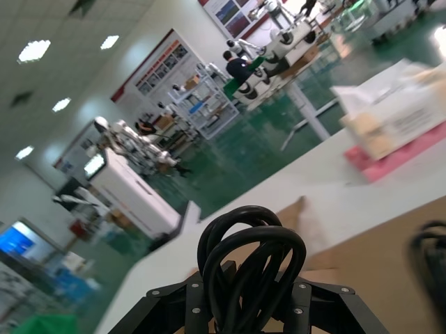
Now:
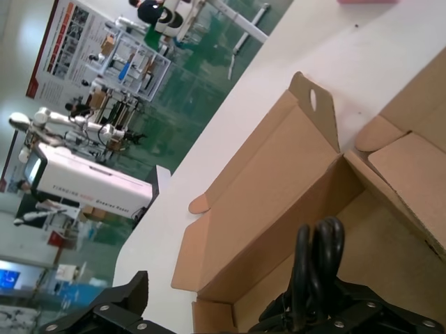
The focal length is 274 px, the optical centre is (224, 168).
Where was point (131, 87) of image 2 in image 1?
[196, 121]
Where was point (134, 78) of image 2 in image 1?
[203, 115]
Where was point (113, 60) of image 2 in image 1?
[191, 95]
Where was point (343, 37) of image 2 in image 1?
[339, 187]
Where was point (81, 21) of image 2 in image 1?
[179, 56]
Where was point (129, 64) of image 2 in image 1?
[203, 102]
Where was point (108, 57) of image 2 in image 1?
[188, 91]
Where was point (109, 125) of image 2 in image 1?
[166, 152]
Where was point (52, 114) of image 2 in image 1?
[126, 128]
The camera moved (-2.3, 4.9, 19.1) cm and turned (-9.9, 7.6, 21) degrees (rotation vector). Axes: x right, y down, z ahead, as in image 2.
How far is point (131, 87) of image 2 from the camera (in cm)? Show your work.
Match in image 1: (196, 121)
Lens distortion: small
Without the rotation = (196, 121) rotated by (9.9, -7.6, -21) degrees = (132, 91)
Disparity in y = 91 - 87 = 4 px, too small to triangulate
Depth ≈ 582.8 cm
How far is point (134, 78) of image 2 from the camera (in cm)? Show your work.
Match in image 1: (203, 115)
Lens distortion: small
Without the rotation = (203, 115) rotated by (9.9, -7.6, -21) degrees = (137, 82)
Disparity in y = 82 - 78 = 4 px, too small to triangulate
Depth ≈ 576.9 cm
